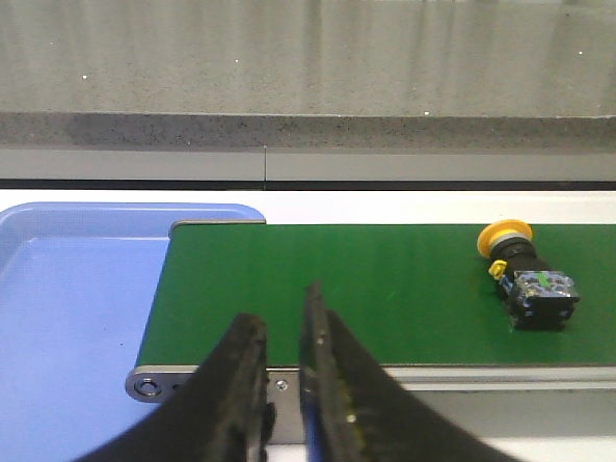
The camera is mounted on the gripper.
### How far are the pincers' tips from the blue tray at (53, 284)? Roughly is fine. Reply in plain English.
Estimated at 39 centimetres.

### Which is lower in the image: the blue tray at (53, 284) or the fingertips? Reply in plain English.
In the image, the fingertips appear lower than the blue tray at (53, 284).

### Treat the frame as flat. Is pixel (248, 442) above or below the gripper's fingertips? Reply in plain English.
Pixel (248, 442) appears below the gripper's fingertips in the frame.

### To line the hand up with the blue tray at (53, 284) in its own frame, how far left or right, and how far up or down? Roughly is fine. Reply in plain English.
Shift 20 centimetres left and 13 centimetres down.

